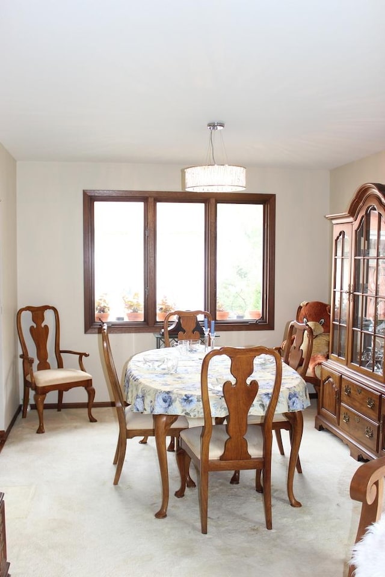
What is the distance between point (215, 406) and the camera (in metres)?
2.91

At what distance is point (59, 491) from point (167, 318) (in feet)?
5.56

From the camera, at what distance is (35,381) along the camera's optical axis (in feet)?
15.4

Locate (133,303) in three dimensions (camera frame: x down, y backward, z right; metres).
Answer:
(0.16, -5.50, -0.61)

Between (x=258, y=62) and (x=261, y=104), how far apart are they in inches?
27.8

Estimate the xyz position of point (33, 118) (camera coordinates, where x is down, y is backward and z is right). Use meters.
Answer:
(-1.14, -3.54, -1.06)

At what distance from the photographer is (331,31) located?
7.08ft

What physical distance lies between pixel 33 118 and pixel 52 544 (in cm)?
263

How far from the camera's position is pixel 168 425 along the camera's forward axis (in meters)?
3.05

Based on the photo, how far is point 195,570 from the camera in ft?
8.38

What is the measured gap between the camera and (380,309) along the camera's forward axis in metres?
3.79

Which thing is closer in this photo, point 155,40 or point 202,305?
point 155,40

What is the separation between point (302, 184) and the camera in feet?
18.5

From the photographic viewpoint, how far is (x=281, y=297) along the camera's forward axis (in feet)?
18.6

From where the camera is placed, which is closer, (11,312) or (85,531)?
(85,531)

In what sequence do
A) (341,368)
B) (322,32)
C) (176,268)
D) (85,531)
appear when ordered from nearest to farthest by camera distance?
(322,32)
(85,531)
(341,368)
(176,268)

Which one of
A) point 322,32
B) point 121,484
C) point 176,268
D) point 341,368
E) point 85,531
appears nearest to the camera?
point 322,32

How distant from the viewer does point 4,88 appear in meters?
2.91

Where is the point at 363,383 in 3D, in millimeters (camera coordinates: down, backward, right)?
(703, -3891, 1262)

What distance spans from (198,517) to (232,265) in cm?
304

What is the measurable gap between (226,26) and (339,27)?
456 millimetres

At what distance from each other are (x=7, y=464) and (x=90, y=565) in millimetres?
1510

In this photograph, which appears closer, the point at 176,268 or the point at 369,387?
the point at 369,387
